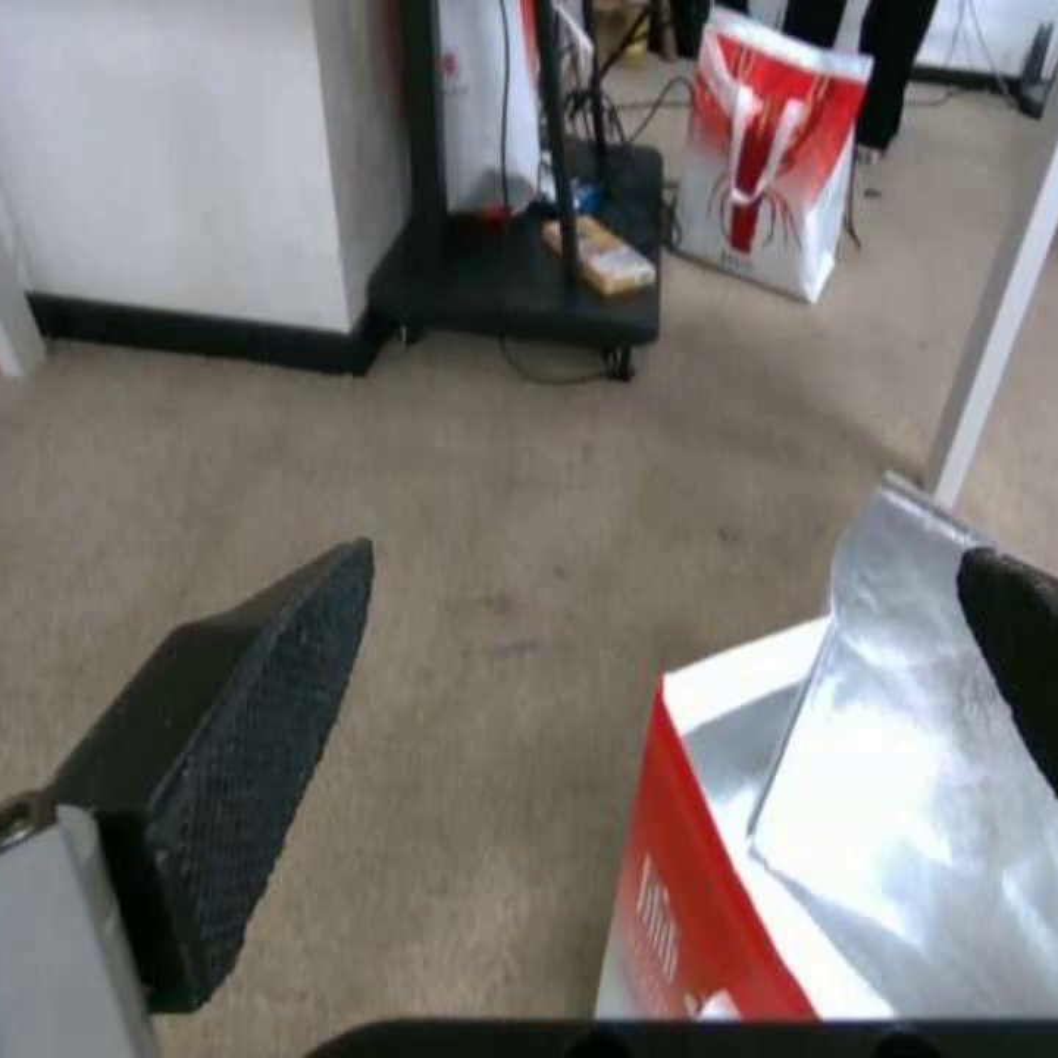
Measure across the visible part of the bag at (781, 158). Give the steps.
True size ≈ 27.8 cm
Opposite edges: (688, 141), (849, 171)
Apparent size = √((849 - 688)² + (171 - 141)²) = 164 px
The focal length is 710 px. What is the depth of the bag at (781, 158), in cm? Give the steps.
Depth = focal length · true size / apparent size = 710 · 27.8 / 164 = 120.4 cm
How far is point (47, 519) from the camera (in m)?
0.753
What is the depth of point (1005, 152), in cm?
208.3
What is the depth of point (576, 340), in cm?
100.1
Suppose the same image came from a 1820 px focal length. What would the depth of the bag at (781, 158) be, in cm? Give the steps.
Depth = focal length · true size / apparent size = 1820 · 27.8 / 164 = 308.5 cm
